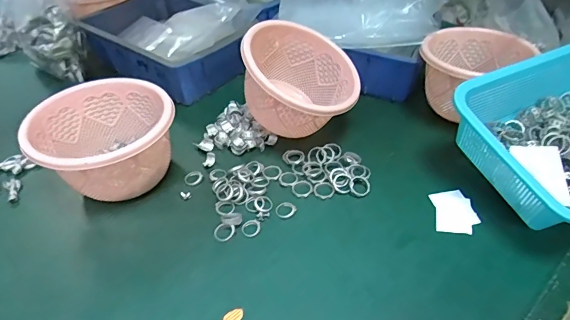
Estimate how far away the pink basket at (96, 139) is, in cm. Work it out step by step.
Opposite edges: (17, 139), (170, 139)
Real size: about 17.6 cm
Size in the image = 170 - 17 = 153 px
Focal length: about 390 px
Depth = focal length * real size / size in the image = 390 * 17.6 / 153 = 44.9 cm
